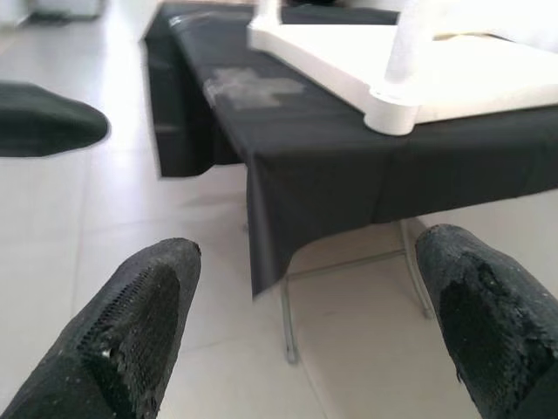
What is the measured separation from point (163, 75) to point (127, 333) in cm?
92.1

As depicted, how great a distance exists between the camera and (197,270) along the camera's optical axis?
104mm

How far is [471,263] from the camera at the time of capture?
2.98 inches

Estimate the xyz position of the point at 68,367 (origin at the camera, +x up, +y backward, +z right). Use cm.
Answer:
(-2.6, -5.8, -3.5)

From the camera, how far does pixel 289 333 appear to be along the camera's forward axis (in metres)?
0.949

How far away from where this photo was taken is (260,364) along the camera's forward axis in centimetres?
88.6

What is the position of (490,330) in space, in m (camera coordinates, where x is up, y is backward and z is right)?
(-0.024, -0.067, 0.040)

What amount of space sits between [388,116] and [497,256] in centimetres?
33.9

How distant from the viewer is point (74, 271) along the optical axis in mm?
1073

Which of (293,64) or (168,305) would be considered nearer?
(168,305)

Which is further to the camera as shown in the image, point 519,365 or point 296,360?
point 296,360

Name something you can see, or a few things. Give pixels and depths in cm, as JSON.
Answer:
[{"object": "white table", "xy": [392, 109], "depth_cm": 38.3}]

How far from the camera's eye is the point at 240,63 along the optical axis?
1.878 ft

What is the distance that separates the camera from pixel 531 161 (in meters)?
0.497

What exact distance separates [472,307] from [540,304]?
12 millimetres

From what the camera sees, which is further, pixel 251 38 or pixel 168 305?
pixel 251 38

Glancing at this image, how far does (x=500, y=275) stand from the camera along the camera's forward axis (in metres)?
0.070

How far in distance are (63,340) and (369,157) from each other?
1.213 ft
